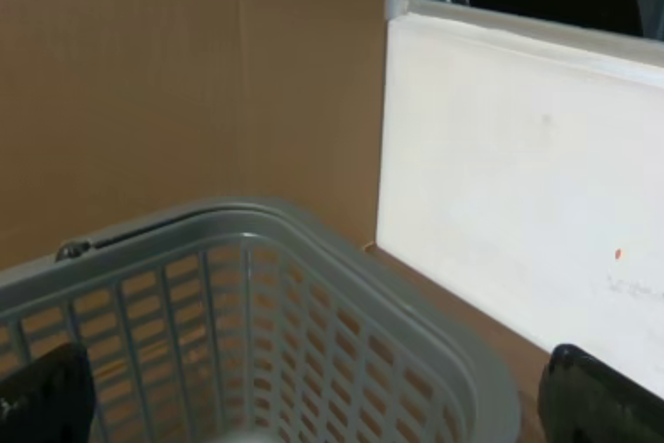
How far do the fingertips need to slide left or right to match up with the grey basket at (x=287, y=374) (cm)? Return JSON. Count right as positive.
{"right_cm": -2.3}
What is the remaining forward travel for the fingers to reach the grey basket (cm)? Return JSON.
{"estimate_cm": 30.1}
